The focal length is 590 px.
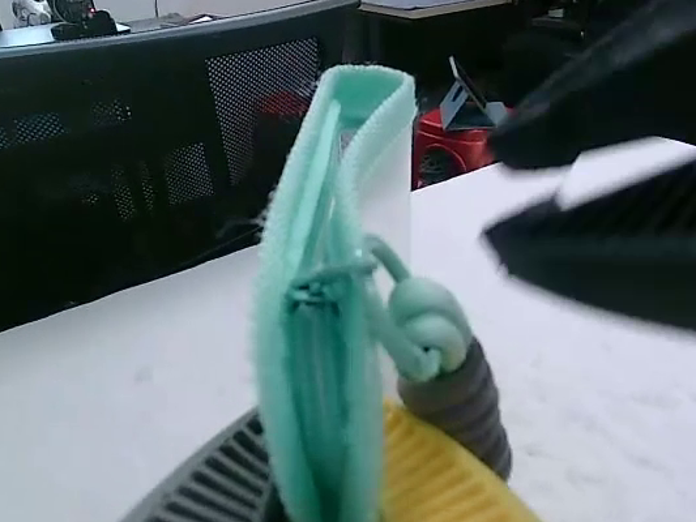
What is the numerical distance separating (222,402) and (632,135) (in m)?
0.308

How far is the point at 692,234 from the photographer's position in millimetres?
74

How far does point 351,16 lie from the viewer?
23.08 inches

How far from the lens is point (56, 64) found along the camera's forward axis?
0.445 meters

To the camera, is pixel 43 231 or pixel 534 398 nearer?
pixel 534 398

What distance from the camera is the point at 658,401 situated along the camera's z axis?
329mm

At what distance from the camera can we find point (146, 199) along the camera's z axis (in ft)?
1.966

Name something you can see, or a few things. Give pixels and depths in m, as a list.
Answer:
- pouch (329, 359): 0.090 m
- grey bead (460, 403): 0.110 m

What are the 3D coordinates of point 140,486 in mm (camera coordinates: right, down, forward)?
(-110, 119, 313)

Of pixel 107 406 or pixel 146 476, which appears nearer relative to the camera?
pixel 146 476

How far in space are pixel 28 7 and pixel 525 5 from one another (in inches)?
58.05

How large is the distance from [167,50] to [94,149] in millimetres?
116

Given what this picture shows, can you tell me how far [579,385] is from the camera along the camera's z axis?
34.7 cm

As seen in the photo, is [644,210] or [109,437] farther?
[109,437]

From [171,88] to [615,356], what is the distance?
16.25 inches

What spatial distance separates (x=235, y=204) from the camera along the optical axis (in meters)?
0.665

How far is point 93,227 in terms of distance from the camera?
1.942 ft

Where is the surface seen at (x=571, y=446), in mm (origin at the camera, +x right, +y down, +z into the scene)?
(118, 99, 308)
